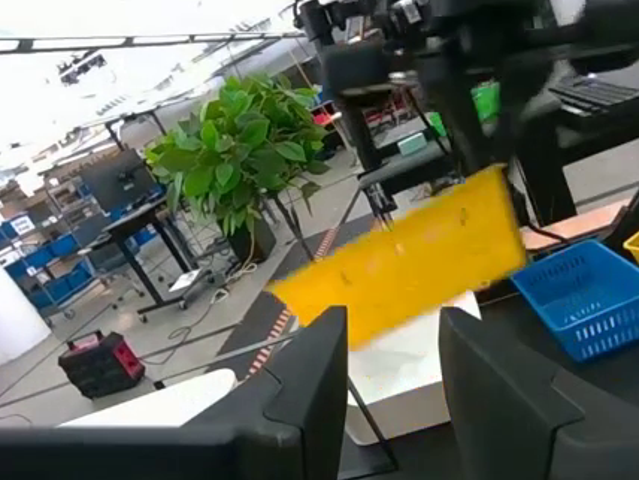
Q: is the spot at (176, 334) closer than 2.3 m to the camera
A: no
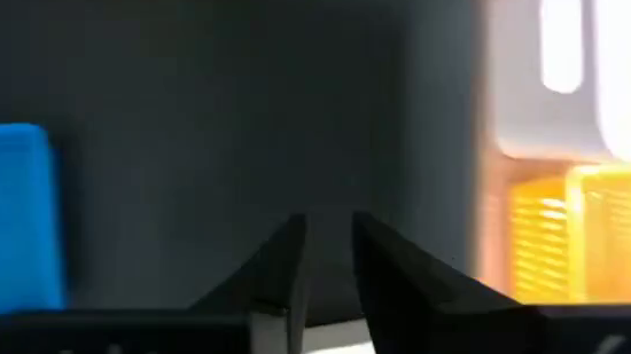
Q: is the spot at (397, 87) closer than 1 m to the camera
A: yes
